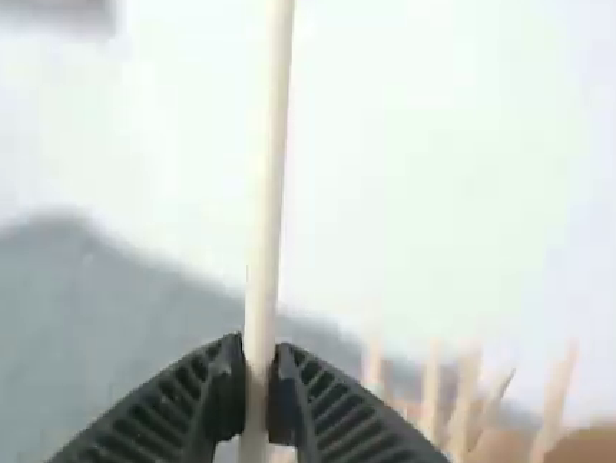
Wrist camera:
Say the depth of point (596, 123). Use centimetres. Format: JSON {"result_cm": 39.4}
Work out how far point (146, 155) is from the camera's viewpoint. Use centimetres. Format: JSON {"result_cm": 60.1}
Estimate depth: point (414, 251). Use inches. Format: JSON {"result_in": 19.3}
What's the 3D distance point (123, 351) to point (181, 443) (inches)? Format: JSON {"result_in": 16.7}
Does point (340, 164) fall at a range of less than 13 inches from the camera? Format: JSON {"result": false}
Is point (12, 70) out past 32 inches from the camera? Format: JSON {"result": false}
